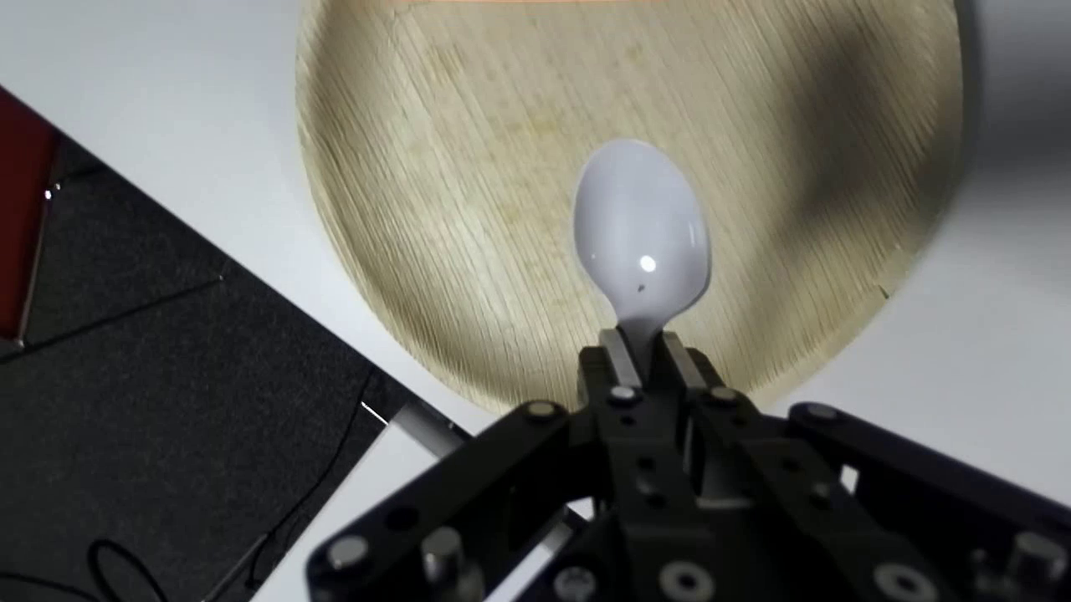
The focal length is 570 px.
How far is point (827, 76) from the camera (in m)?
0.214
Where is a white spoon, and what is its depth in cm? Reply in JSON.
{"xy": [637, 216], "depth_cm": 16.8}
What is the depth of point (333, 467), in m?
1.417
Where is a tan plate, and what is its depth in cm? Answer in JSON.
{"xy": [793, 94], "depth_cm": 21.8}
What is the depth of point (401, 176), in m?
0.275
